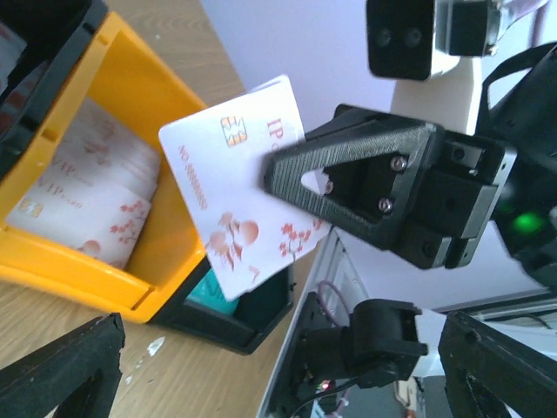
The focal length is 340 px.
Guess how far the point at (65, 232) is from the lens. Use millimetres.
Roughly 227 millimetres from the viewpoint.
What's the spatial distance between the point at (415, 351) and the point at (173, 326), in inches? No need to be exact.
Estimated: 10 inches.
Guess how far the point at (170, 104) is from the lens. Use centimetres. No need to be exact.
The camera is 29 centimetres from the point at (170, 104).
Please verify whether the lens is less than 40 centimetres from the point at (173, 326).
Yes
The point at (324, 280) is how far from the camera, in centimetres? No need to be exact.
It's 58 centimetres away.
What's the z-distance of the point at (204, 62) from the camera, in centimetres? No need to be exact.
48 centimetres or so.
